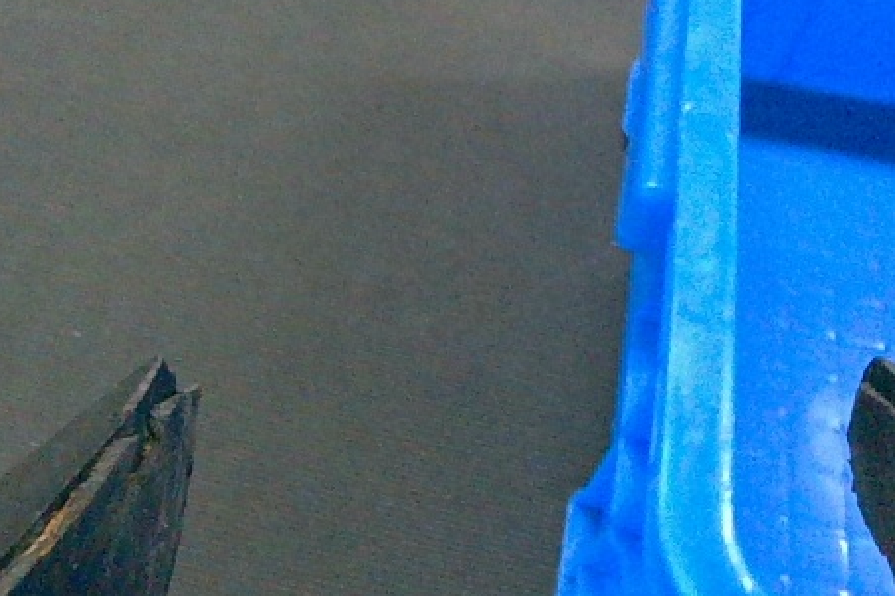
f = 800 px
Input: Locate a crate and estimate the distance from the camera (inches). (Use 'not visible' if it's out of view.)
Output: (872,218), 15.5 in
